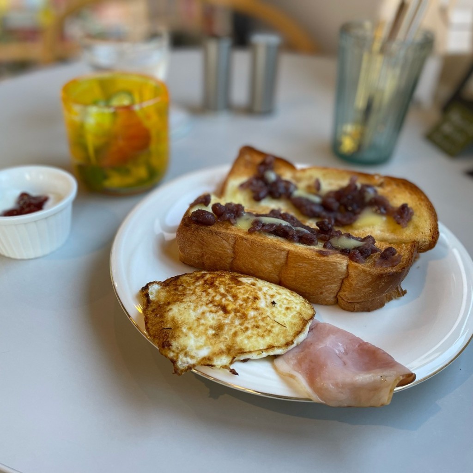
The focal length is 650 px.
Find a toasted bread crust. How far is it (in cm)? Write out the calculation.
Pixel: (309, 258)
Opposite edges: (178, 228), (432, 247)
Size in the image = √((432 - 178)² + (247 - 228)²) = 255 px
True size ≈ 15.9 cm
Depth = focal length × true size / size in the image = 650 × 15.9 / 255 = 40.5 cm
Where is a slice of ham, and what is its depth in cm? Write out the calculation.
Pixel: (342, 368)
Opposite edges: (277, 357), (411, 381)
Size in the image = √((411 - 277)² + (381 - 357)²) = 136 px
True size ≈ 7.2 cm
Depth = focal length × true size / size in the image = 650 × 7.2 / 136 = 34.4 cm
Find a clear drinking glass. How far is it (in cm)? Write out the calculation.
Pixel: (374, 91)
Opposite edges: (356, 162), (386, 43)
Size in the image = √((386 - 356)² + (162 - 43)²) = 123 px
True size ≈ 10.2 cm
Depth = focal length × true size / size in the image = 650 × 10.2 / 123 = 53.9 cm
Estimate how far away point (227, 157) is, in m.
0.57
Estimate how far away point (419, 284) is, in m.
0.41
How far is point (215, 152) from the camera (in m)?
0.58
